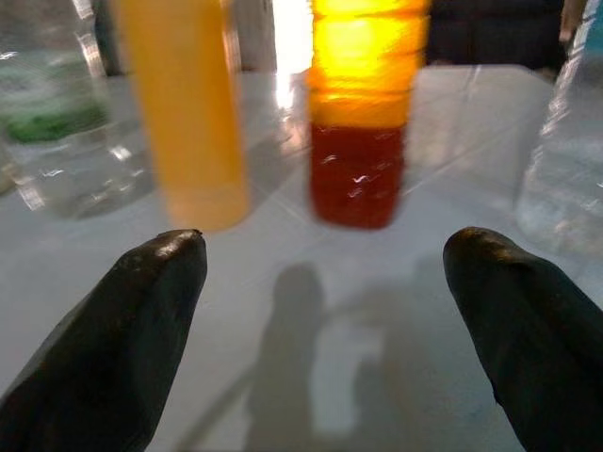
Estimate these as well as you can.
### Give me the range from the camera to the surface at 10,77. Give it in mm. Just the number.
188

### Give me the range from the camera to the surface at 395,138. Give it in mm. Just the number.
190

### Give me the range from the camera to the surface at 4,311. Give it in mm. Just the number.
168

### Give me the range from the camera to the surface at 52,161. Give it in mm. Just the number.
214

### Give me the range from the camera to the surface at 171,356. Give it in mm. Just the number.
77

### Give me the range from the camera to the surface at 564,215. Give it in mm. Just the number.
186

